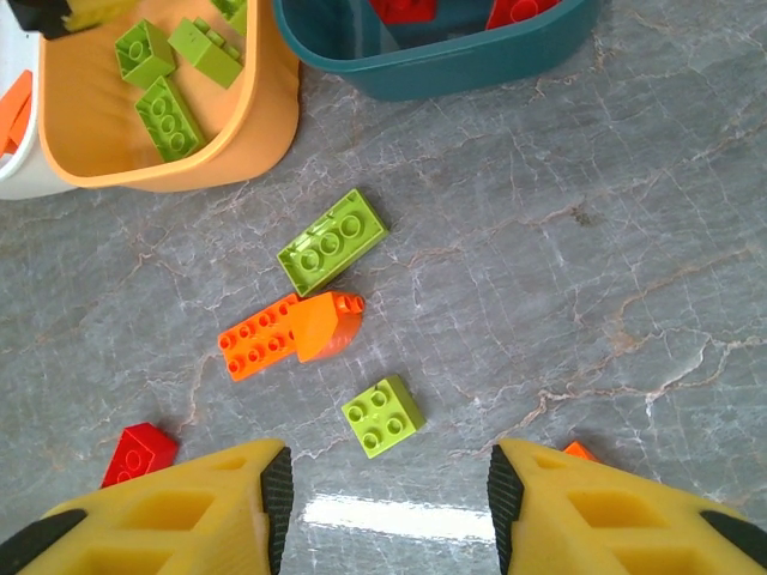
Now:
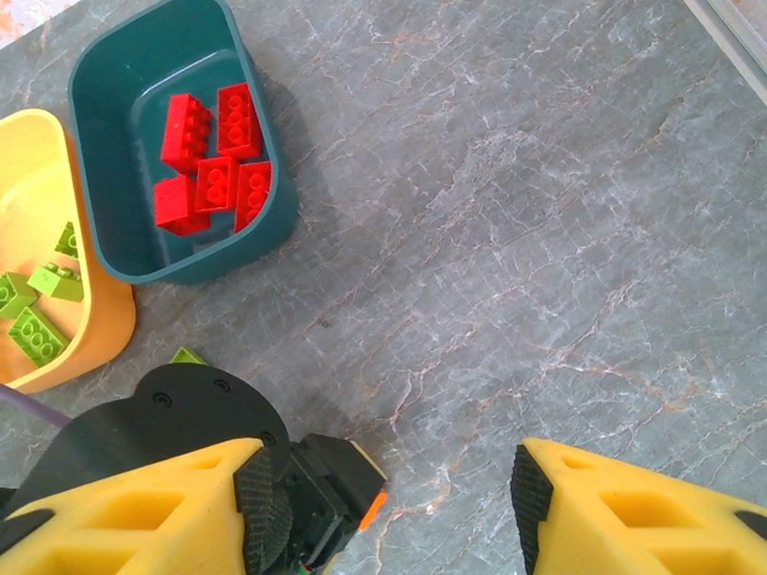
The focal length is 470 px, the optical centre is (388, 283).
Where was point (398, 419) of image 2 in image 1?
[660, 400]
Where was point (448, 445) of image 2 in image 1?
[736, 468]
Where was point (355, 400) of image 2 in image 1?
[596, 348]
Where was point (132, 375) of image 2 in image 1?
[274, 207]
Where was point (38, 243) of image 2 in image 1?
out of view
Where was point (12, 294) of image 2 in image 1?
[147, 53]
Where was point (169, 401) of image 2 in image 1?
moved
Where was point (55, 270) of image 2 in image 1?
[206, 30]
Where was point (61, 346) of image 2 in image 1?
[195, 142]
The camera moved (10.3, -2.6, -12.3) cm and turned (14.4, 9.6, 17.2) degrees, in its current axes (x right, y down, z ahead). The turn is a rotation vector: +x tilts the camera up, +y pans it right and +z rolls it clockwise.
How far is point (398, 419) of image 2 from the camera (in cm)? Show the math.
Match in image 1: (660, 400)
Lens distortion: small
With the camera's turn undone = (660, 400) rotated by (-14.4, -9.6, -17.2) degrees = (618, 441)
Disparity in x = 618 − 398 = 220 px
Pixels from centre = 618 − 388 = 230 px
Depth = (focal length × move right − pixels from centre × move ahead) ÷ disparity = (470 × 10.3 − 230 × (-12.3)) ÷ 220 = (4841 − (-2829)) ÷ 220 = 7670 ÷ 220 = 34.9 cm
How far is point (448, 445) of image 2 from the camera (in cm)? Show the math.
Match in image 1: (736, 468)
Lens distortion: small
With the camera's turn undone = (736, 468) rotated by (-14.4, -9.6, -17.2) degrees = (709, 483)
Disparity in x = 709 − 448 = 261 px
Pixels from centre = 709 − 388 = 321 px
Depth = (focal length × move right − pixels from centre × move ahead) ÷ disparity = (470 × 10.3 − 321 × (-12.3)) ÷ 261 = (4841 − (-3948.3)) ÷ 261 = 8789.3 ÷ 261 = 33.7 cm
